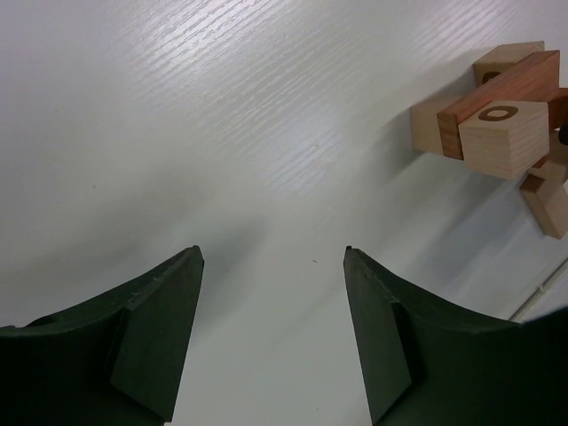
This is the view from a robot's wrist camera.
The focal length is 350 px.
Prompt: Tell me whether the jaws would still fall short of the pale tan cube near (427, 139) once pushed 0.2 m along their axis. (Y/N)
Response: N

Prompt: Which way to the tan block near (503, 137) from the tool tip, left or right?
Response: right

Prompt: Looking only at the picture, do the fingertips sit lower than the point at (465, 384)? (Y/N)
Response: N

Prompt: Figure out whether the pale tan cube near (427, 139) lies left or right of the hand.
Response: right

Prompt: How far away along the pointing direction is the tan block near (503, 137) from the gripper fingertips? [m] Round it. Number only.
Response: 0.06

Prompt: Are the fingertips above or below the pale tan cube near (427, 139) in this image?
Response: below

